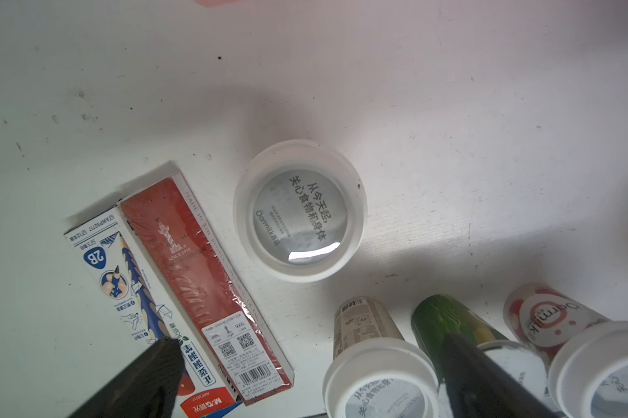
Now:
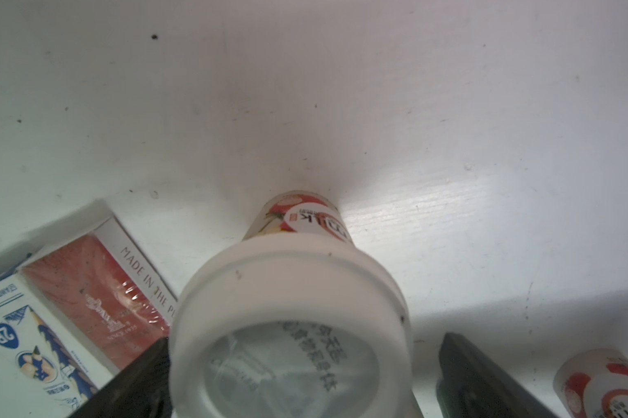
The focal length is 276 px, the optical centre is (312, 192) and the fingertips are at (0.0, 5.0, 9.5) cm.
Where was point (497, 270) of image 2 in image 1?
[443, 213]
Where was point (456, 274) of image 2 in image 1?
[414, 217]
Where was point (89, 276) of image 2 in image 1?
[164, 208]
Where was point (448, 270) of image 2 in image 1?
[408, 213]
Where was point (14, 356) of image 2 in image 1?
[99, 275]
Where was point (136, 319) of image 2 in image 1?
[190, 243]
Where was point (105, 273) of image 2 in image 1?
[175, 206]
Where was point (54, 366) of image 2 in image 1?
[127, 283]
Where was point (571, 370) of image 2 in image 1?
[512, 299]
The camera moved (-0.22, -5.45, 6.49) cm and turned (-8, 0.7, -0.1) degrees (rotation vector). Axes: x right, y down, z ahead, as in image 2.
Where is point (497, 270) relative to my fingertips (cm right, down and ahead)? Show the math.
In image 1: (443, 213)
Lens distortion: small
Without the rotation = (443, 213) rotated by (8, -0.7, 0.1) degrees = (439, 175)
Shift in y = 175 − 270 = -95 px
Pixels from centre = 175 − 192 = -17 px
Depth = (focal length × move down − pixels from centre × move ahead) ÷ shift = (276 × (-5.45) − (-17) × 6.49) ÷ (-95) = (-1504.2 − (-110.33)) ÷ (-95) = -1393.87 ÷ (-95) = 14.7 cm
Right of the camera ≈ 9.9 cm
Down from the camera ≈ 3.9 cm
Offset = (right, down, depth) − fingertips = (9.9, 3.9, 14.7) − (0.0, 5.0, 9.5) = (9.9, -1.1, 5.2) cm
Would closing now pinch that exact spot? no
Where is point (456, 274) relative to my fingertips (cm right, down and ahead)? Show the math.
In image 1: (414, 217)
Lens distortion: small
Without the rotation = (414, 217) rotated by (8, -0.7, 0.1) degrees = (410, 179)
Shift in y = 179 − 274 = -95 px
Pixels from centre = 179 − 192 = -13 px
Depth = (focal length × move down − pixels from centre × move ahead) ÷ shift = (276 × (-5.45) − (-13) × 6.49) ÷ (-95) = (-1504.2 − (-84.37)) ÷ (-95) = -1419.83 ÷ (-95) = 14.9 cm
Right of the camera ≈ 7.8 cm
Down from the camera ≈ 4.2 cm
Offset = (right, down, depth) − fingertips = (7.8, 4.2, 14.9) − (0.0, 5.0, 9.5) = (7.8, -0.8, 5.4) cm
Would closing now pinch that exact spot? no
